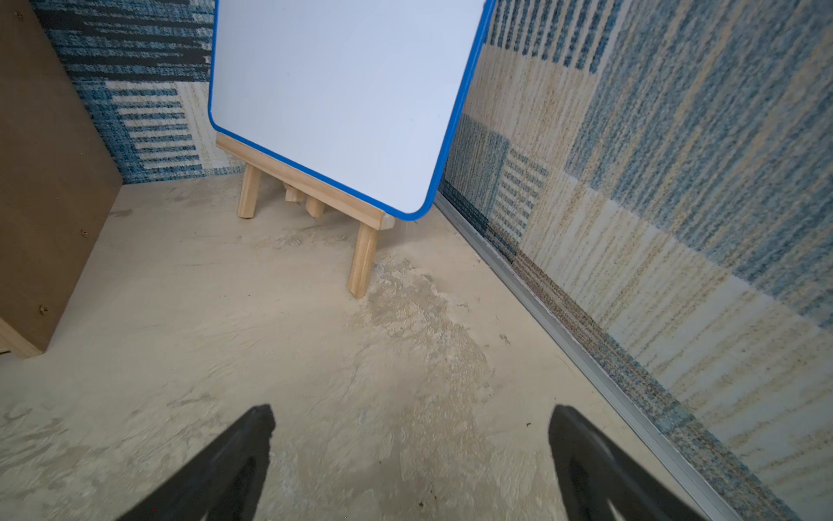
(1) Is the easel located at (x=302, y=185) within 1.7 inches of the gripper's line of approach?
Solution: No
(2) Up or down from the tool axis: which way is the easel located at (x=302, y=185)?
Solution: The gripper should go up.
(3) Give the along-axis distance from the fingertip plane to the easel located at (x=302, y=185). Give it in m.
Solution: 0.202 metres in the pointing direction.
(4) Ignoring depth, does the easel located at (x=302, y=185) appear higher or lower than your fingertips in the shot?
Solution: In the shot, the easel located at (x=302, y=185) appears higher than the fingertips.
